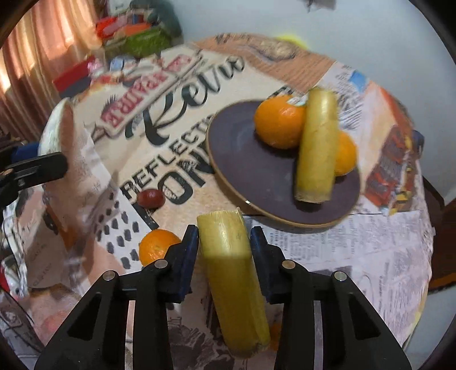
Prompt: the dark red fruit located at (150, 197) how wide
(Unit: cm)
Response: 2.0 cm

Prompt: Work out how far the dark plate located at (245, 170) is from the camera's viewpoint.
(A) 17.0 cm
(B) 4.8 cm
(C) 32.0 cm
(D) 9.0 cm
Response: A

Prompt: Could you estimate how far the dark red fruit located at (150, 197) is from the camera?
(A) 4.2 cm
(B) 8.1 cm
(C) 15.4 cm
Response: C

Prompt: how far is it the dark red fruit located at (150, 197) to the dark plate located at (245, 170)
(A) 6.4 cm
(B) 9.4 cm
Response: B

